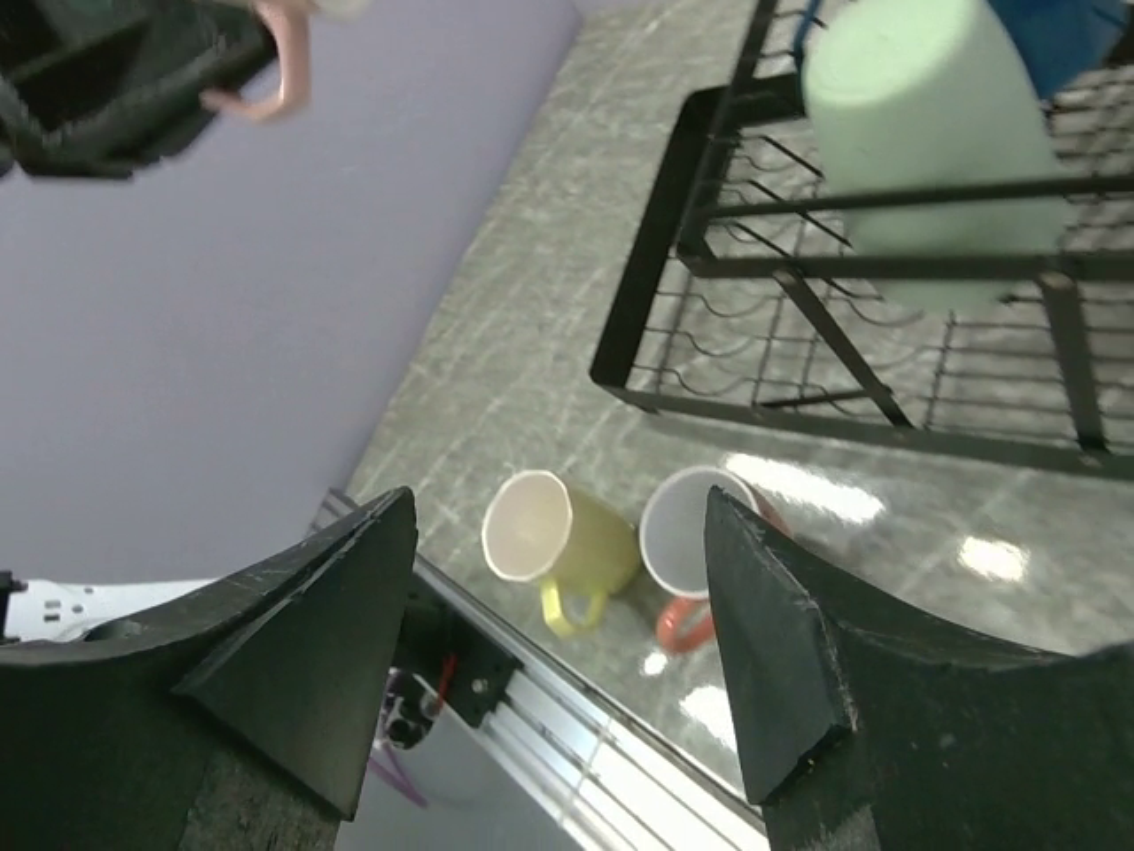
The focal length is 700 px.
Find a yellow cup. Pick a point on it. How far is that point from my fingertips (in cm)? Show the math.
Where the fingertips would meet: at (555, 508), depth ≈ 14.9 cm
Yellow cup: at (537, 513), depth ≈ 52.4 cm
Ahead = object depth - fingertip depth = 52.4 - 14.9 = 37.5 cm
Right of the fingertips ≈ -2.7 cm
Down from the fingertips ≈ 5.0 cm
Distance = sqrt(ahead^2 + right^2 + down^2) = sqrt(37.5^2 + (-2.7)^2 + 5.0^2) = 37.9 cm
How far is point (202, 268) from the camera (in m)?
0.702
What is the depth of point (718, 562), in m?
0.131
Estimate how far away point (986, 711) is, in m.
0.047
